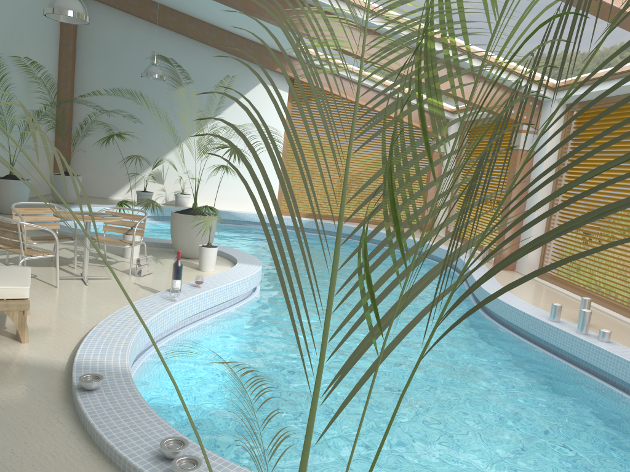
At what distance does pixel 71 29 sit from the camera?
43.7 ft

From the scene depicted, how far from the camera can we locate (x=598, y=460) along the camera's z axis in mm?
3812

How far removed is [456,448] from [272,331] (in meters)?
2.55

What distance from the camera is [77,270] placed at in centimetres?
645

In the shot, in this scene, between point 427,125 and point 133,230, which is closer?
point 133,230

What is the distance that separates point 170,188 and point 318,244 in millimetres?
4685

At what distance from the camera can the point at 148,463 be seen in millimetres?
2598

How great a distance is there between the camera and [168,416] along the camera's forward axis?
3.74m

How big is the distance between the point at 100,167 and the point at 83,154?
0.53 metres

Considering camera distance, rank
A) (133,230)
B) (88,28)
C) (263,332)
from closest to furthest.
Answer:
(263,332), (133,230), (88,28)

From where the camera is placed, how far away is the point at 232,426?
3717 millimetres

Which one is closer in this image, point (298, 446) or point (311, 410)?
point (311, 410)

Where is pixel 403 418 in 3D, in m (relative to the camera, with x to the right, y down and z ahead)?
(0.67, 1.38, 4.12)

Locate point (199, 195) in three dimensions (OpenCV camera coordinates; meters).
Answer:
(-3.07, -1.07, 14.52)

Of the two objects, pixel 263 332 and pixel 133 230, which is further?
pixel 133 230

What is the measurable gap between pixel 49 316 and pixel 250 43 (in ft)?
34.8

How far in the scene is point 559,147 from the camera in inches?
21.3

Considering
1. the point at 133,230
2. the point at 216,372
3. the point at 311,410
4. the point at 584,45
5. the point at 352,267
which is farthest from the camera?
the point at 584,45

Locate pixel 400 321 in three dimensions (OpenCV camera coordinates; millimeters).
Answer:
(1062, 1062, 6753)

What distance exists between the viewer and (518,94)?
31.2ft

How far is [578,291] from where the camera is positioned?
836 cm

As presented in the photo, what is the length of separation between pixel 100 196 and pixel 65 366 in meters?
11.4

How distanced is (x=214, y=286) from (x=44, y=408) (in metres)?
3.01
